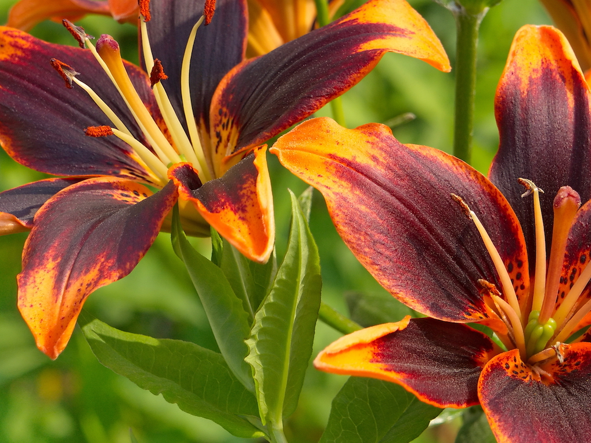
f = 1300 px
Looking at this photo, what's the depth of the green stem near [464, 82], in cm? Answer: 36.2 centimetres
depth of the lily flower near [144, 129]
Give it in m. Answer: 0.362 metres
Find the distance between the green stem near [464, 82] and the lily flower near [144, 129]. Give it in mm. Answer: 90 millimetres
